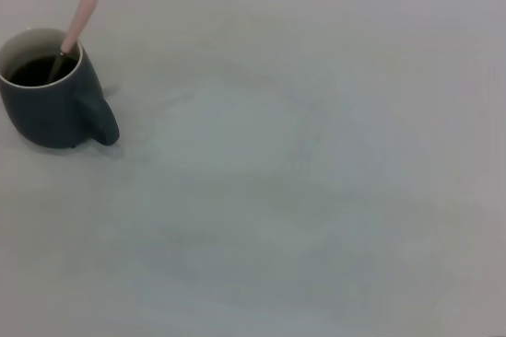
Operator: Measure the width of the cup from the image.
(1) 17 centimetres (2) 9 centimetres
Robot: (2)
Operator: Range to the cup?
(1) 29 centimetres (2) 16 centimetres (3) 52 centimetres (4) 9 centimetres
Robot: (3)
